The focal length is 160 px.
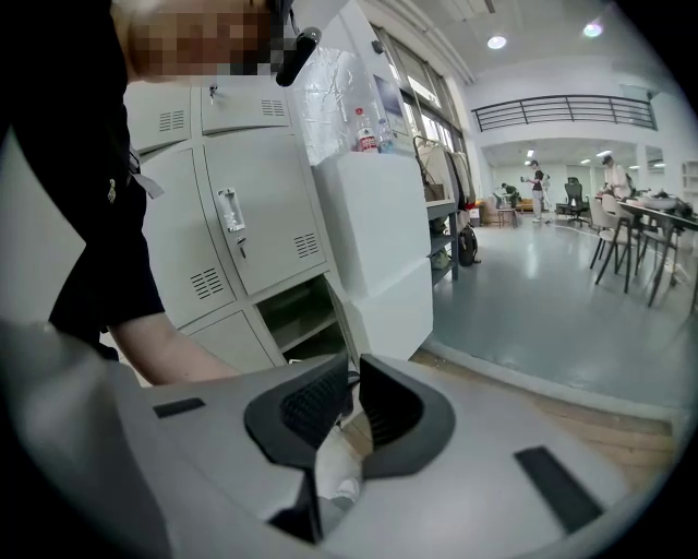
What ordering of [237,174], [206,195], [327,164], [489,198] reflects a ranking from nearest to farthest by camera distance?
[206,195]
[237,174]
[327,164]
[489,198]

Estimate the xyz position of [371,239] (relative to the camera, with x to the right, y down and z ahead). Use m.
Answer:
(0.069, -0.126, 0.556)

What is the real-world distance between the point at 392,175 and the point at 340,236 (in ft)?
1.061

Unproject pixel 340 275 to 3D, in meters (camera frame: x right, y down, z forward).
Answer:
(-0.039, -0.002, 0.604)

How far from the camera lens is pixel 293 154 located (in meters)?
0.405

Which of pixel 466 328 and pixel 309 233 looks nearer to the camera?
pixel 309 233

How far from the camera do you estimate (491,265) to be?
5.154ft

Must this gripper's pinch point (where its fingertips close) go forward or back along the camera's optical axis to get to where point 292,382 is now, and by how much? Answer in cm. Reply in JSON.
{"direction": "back", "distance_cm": 3.9}

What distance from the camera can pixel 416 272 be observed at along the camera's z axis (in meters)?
0.739

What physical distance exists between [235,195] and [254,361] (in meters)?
0.467

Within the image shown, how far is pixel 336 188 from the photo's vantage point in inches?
18.51

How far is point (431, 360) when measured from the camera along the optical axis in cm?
87.0

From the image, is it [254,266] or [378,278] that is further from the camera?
[378,278]

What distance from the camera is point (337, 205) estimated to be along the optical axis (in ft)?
1.618

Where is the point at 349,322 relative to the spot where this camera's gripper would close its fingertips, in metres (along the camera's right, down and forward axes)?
(0.000, 0.129, 0.523)

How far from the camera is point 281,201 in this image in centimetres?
41.1

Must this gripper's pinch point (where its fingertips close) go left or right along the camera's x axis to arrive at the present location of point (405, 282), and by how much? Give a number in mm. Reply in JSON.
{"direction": "right", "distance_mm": 240}

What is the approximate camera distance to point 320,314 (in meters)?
0.708

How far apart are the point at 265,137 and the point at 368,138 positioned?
0.386 m

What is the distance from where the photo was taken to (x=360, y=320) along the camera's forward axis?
0.588 m

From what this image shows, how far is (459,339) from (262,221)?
3.718 feet

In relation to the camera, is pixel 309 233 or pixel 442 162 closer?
pixel 309 233

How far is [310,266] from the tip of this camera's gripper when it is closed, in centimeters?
41.5

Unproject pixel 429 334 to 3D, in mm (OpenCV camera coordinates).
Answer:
(495, 372, 961)

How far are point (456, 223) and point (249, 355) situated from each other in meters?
1.694

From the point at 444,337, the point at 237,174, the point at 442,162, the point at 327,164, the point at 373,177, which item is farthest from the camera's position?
the point at 442,162

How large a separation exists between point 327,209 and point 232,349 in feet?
1.699
